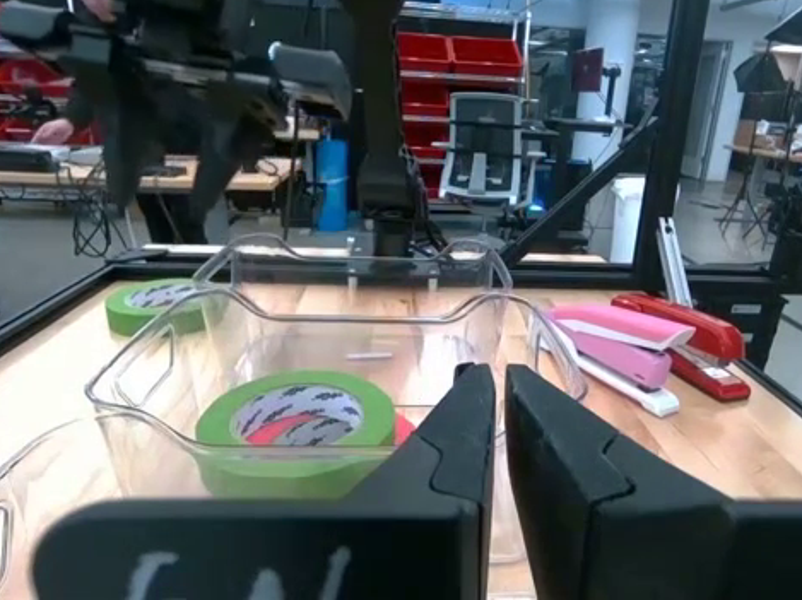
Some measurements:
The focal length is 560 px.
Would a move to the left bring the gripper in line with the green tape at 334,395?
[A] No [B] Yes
[B] Yes
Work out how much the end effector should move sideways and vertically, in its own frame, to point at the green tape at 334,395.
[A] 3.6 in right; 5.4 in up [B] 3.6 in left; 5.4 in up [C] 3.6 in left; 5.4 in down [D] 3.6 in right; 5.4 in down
[C] 3.6 in left; 5.4 in down
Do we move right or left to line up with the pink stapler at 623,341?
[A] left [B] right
[B] right
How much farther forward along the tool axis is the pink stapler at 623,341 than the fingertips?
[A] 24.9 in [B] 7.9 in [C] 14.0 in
[C] 14.0 in
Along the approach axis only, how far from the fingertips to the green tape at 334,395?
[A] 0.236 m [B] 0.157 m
[A] 0.236 m
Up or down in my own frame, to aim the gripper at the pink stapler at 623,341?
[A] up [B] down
[B] down
